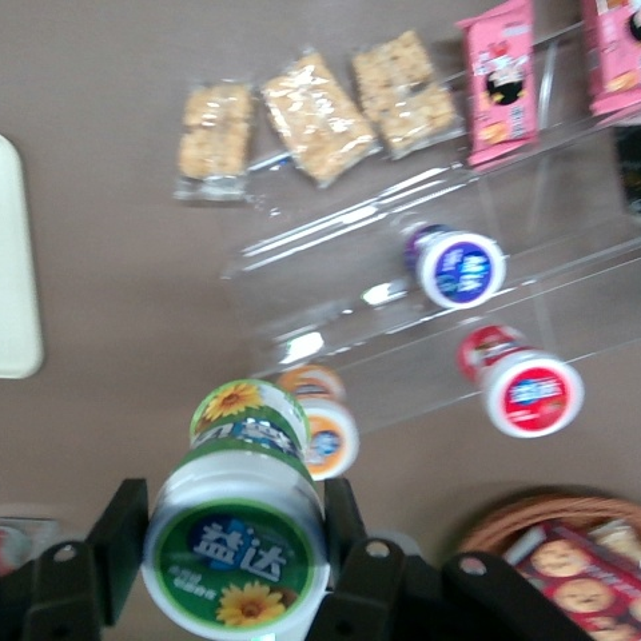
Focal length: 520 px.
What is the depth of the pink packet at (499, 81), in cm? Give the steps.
True size ≈ 5.2 cm
Edges: (470, 84), (533, 79)
Size in pixels = √((533 − 470)² + (84 − 79)²) = 63 px
Distance = focal length × true size ÷ size in pixels = 520 × 5.2 ÷ 63 = 42.9 cm
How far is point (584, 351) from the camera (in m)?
0.546
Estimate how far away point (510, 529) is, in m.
0.567
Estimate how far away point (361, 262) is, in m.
0.534
